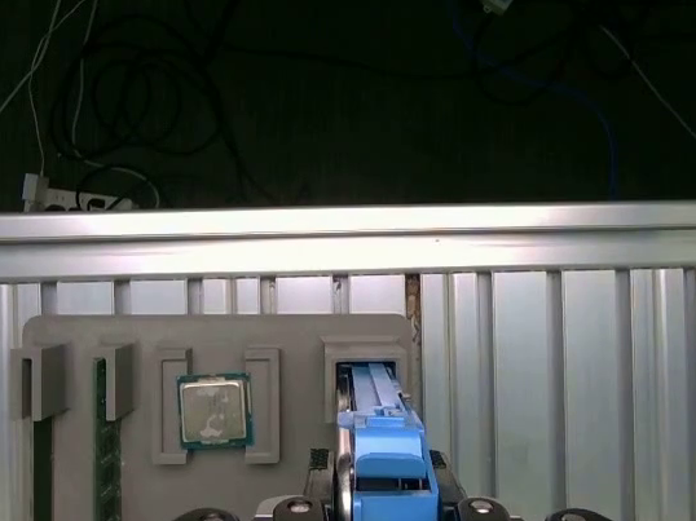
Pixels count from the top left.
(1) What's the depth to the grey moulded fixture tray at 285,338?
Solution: around 10.7 inches
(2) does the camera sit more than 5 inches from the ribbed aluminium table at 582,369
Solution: yes
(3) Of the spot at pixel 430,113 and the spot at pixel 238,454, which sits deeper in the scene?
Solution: the spot at pixel 430,113
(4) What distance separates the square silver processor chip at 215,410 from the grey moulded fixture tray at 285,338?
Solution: around 2.0 inches
